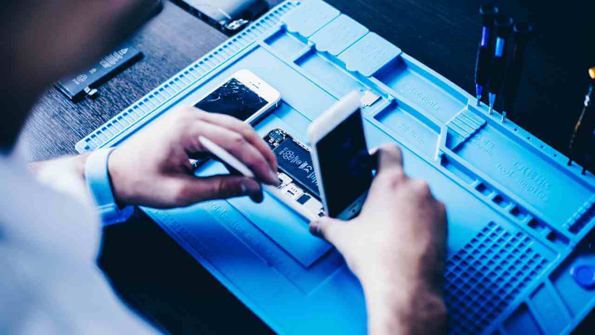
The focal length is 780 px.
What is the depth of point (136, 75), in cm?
82.2
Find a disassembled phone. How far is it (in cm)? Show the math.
Position in the image: (341, 157)
Edges: (340, 100), (344, 219)
Apparent span = sqrt((344 - 340)^2 + (219 - 100)^2) = 119 px
Physical span: about 9.7 cm
Depth = focal length * physical span / apparent span = 780 * 9.7 / 119 = 63.6 cm
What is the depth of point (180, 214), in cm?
69.8
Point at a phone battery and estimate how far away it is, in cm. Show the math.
Position in the image: (97, 72)
Edges: (63, 93), (137, 49)
Apparent span = sqrt((137 - 63)^2 + (93 - 49)^2) = 86 px
Physical span: about 8.9 cm
Depth = focal length * physical span / apparent span = 780 * 8.9 / 86 = 80.7 cm
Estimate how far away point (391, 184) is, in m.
0.644
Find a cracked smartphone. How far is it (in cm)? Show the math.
Position in the image: (240, 99)
Edges: (191, 161), (269, 85)
Apparent span = sqrt((269 - 191)^2 + (161 - 85)^2) = 109 px
Physical span: about 10.5 cm
Depth = focal length * physical span / apparent span = 780 * 10.5 / 109 = 75.1 cm
